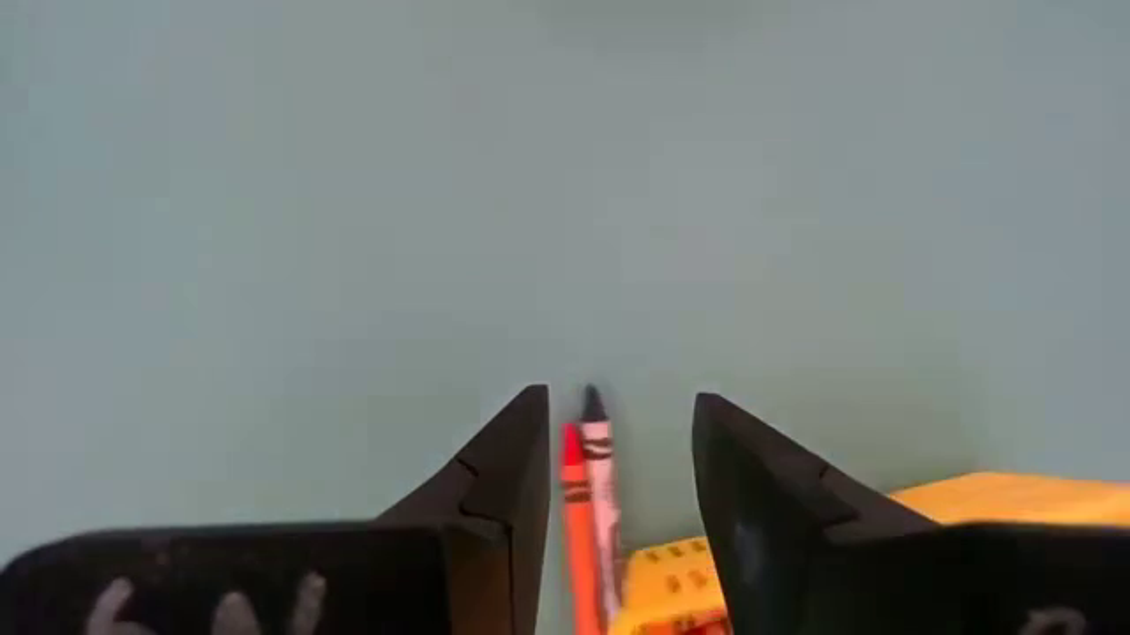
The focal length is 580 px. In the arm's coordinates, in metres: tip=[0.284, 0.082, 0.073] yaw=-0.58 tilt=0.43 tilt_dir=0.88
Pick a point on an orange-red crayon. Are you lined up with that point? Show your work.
Orange-red crayon: at (574, 478)
Spot straight below the gripper: (593, 394)
Offset right in the image: about -0.006 m
Offset up in the image: about -0.025 m
Image right, in the arm's axes = (cos(yaw), sin(yaw)) = (cos(-0.58), sin(-0.58)) = (0.836, -0.548)
Image up, in the arm's axes = (-sin(yaw), cos(yaw)) = (0.548, 0.836)
Move = offset right * image right + offset up * image up = -0.006 * (0.836, -0.548) + (-0.025) * (0.548, 0.836) = (-0.019, -0.018) m
Target = tip + move = (0.284, 0.082) + (-0.019, -0.018) = (0.265, 0.064) m
Distance to move = sqrt((-0.019)^2 + (-0.018)^2) = 0.026 m
Lined up (within 0.02 m)? 0.026 >= 0.02, so no
